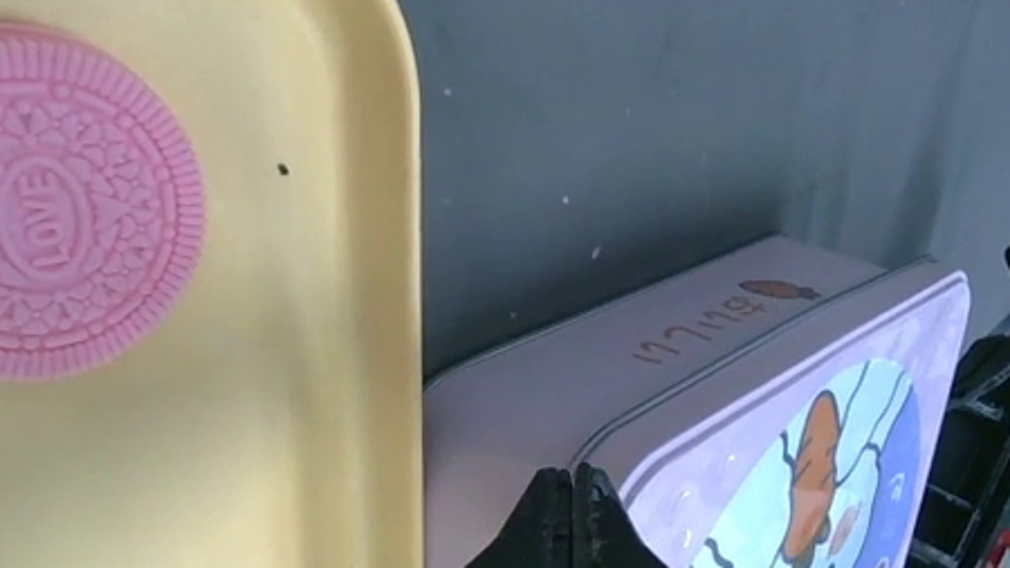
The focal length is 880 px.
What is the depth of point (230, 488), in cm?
15.4
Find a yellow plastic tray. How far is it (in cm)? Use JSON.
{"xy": [218, 481], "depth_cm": 15.2}
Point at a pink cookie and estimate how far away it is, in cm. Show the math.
Position in the image: (23, 196)
Edge pixels: (20, 25), (20, 378)
Size in pixels = 378 − 25 = 353 px
Physical size ≈ 4.3 cm
Depth = focal length × physical size ÷ size in pixels = 880 × 4.3 ÷ 353 = 10.7 cm
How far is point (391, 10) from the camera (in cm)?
13.3
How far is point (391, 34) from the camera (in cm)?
13.4
